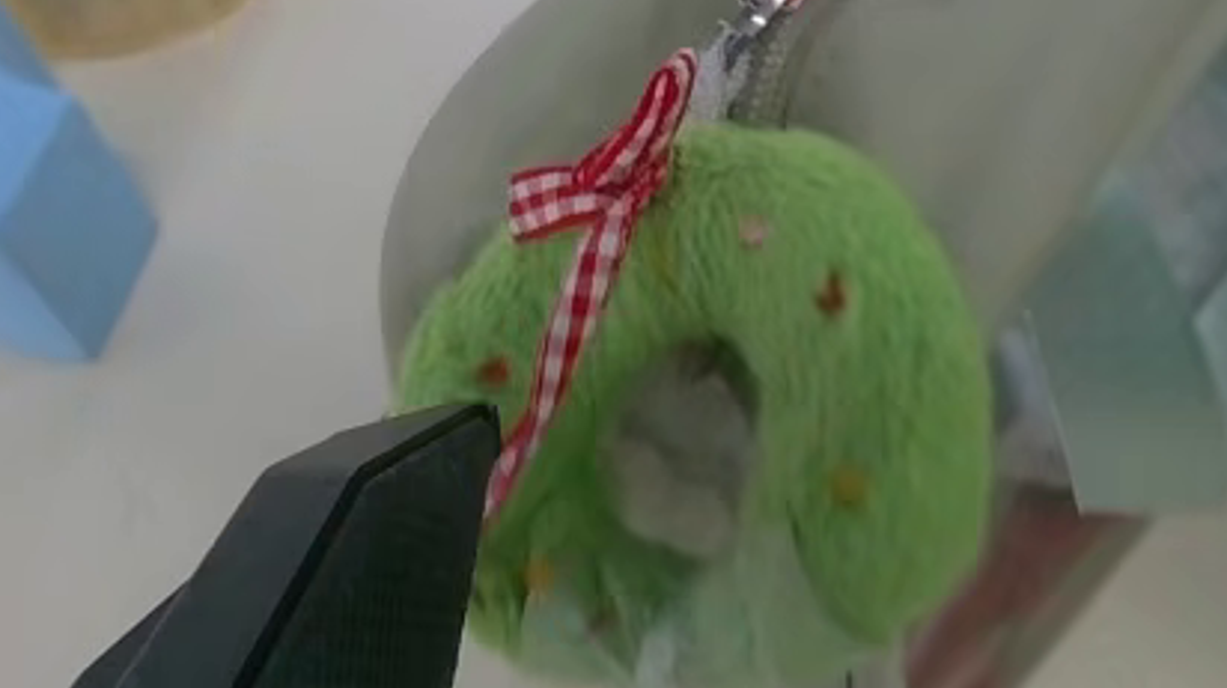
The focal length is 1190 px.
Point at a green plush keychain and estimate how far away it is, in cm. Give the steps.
Position in the image: (737, 290)
Opposite edges: (515, 181), (867, 651)
Size in pixels = √((867 − 515)² + (651 − 181)²) = 587 px
True size ≈ 6.2 cm
Depth = focal length × true size / size in pixels = 1190 × 6.2 / 587 = 12.6 cm
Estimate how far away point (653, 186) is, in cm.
12.1
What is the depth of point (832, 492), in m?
0.121
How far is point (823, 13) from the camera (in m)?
0.137
